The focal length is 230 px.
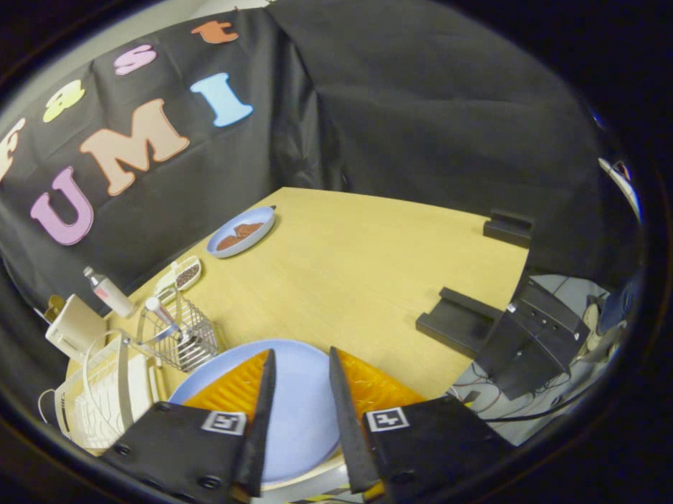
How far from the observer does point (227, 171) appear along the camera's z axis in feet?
2.566

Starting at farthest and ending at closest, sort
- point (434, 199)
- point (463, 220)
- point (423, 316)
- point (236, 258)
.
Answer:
1. point (434, 199)
2. point (236, 258)
3. point (463, 220)
4. point (423, 316)

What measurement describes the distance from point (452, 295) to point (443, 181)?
27.22 inches

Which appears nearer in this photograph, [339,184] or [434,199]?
[434,199]

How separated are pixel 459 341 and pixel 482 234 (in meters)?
0.235

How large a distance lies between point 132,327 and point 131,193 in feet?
1.864

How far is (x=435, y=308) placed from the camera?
250mm

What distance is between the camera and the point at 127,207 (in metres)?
0.588

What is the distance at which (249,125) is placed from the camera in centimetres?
76.4

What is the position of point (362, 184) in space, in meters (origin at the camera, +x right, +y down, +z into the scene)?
(0.129, -0.366, 1.067)

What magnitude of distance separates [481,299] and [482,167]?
0.614 m

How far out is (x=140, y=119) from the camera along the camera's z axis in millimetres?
494

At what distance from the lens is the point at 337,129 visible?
942 millimetres

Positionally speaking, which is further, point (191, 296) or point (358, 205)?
point (358, 205)

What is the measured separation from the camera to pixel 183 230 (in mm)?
755

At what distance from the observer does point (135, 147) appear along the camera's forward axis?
53.1 cm

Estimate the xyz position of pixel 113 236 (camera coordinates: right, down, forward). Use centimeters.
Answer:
(-82.4, -8.1, 57.8)

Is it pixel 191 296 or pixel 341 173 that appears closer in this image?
pixel 191 296

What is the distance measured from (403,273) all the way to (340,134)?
0.899m

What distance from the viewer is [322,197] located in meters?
0.622

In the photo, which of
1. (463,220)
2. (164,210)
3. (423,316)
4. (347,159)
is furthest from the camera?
(347,159)

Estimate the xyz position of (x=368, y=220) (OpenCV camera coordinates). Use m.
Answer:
(0.066, -0.072, 0.466)

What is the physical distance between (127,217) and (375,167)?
3.411 feet
